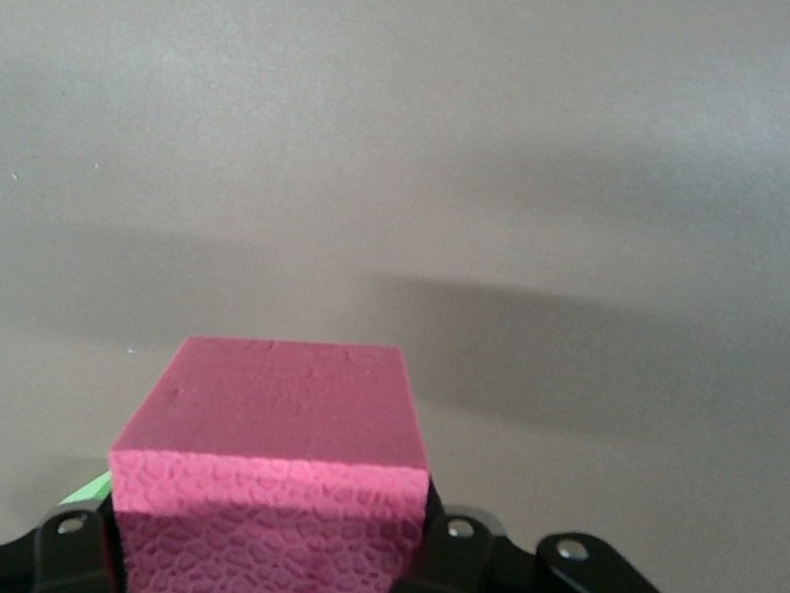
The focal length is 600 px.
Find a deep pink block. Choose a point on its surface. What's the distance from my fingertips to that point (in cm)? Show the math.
Where the fingertips would meet: pixel (282, 490), depth: about 16.4 cm
Deep pink block: pixel (270, 466), depth: about 11.2 cm
Ahead = object depth - fingertip depth = 11.2 - 16.4 = -5.2 cm
Right of the fingertips: about 0.1 cm
Down from the fingertips: about -2.4 cm
Distance = sqrt(ahead^2 + right^2 + down^2) = sqrt((-5.2)^2 + 0.1^2 + (-2.4)^2) = 5.7 cm
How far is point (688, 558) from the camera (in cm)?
31.0
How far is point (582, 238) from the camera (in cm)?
28.2
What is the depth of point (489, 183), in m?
0.284
